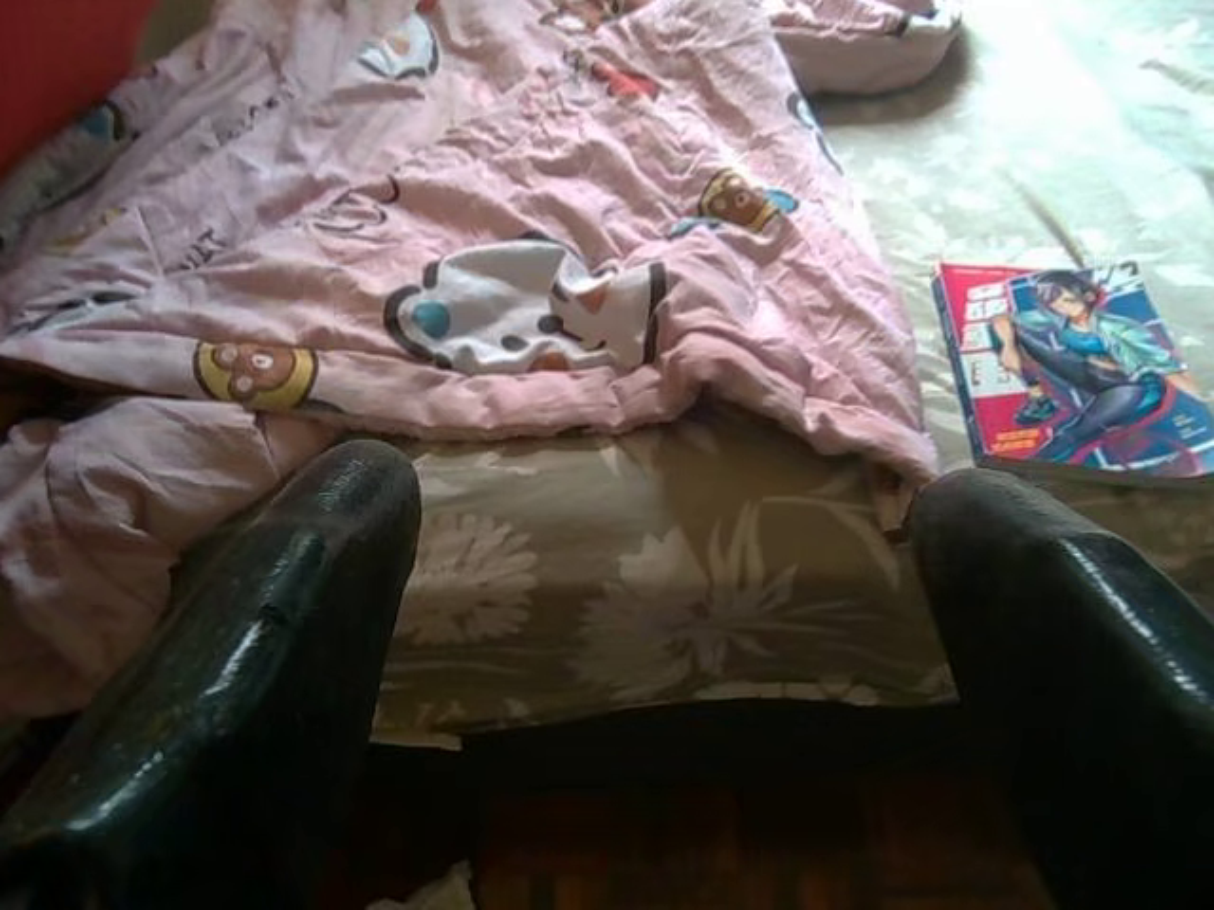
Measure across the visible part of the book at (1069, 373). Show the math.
Real size ≈ 15.0 cm
Edge pixels: (955, 374), (1189, 372)
Size in the image = √((1189 - 955)² + (374 - 372)²) = 234 px
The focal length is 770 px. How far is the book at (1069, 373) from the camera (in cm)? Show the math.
Distance from the camera = focal length × real size / size in the image = 770 × 15.0 / 234 = 49.4 cm
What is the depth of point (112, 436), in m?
0.428
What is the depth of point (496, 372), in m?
0.505
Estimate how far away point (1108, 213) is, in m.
0.641
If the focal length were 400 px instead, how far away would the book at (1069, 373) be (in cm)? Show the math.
Distance from the camera = focal length × real size / size in the image = 400 × 15.0 / 234 = 25.6 cm
